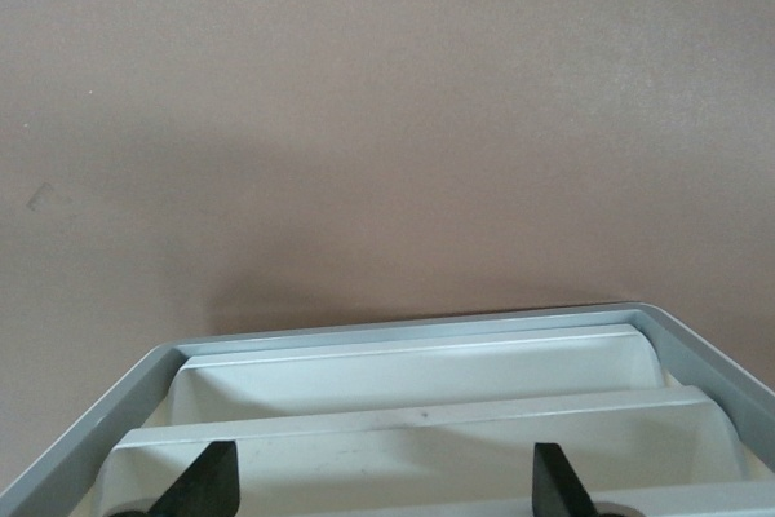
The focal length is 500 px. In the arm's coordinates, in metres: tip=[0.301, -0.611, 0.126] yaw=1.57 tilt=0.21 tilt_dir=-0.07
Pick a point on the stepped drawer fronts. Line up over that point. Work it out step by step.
Stepped drawer fronts: pixel (413, 425)
Where the gripper would land: (385, 471)
Gap right in the image ≈ 0.008 m
Gap up in the image ≈ -0.009 m, after correcting for the viewing angle (in raw pixels, the point is above the landing spot)
Image right, in the arm's axes = (cos(yaw), sin(yaw)) = (cos(1.57), sin(1.57)) = (0.001, 1.000)
Image up, in the arm's axes = (-sin(yaw), cos(yaw)) = (-1.000, 0.001)
Move = gap right * image right + gap up * image up = 0.008 * (0.001, 1.000) + (-0.009) * (-1.000, 0.001) = (0.009, 0.008) m
Target = tip + move = (0.301, -0.611) + (0.009, 0.008) = (0.310, -0.603) m
Length of the move = sqrt(0.009^2 + 0.008^2) = 0.012 m
Lined up before moving (within 0.02 m)? 0.012 < 0.02, so yes
